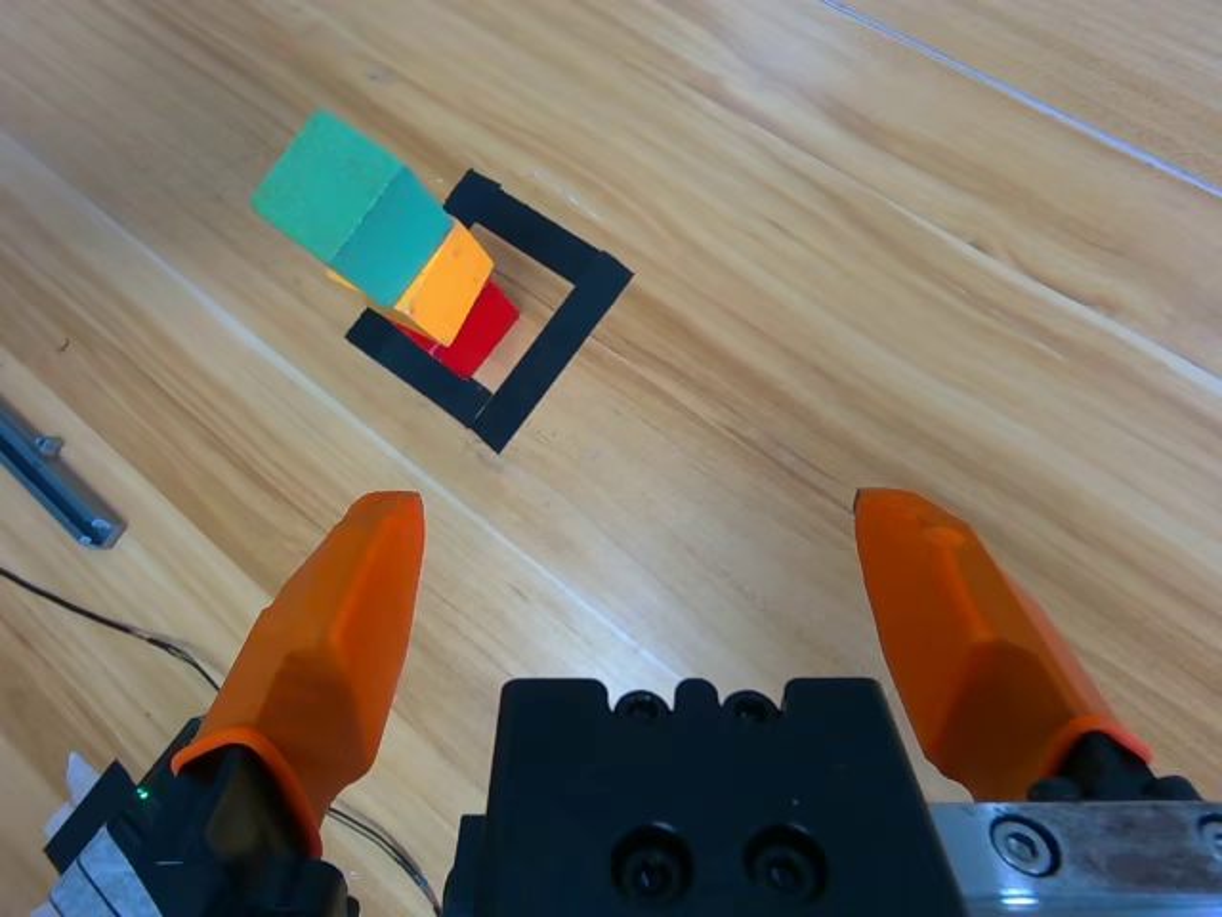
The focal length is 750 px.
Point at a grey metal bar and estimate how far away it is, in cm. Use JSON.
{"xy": [27, 453], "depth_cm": 37.4}
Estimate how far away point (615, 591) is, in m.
0.320
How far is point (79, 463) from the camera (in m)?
0.385
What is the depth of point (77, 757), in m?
0.360
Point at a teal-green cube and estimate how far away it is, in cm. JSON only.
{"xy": [333, 176], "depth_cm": 23.7}
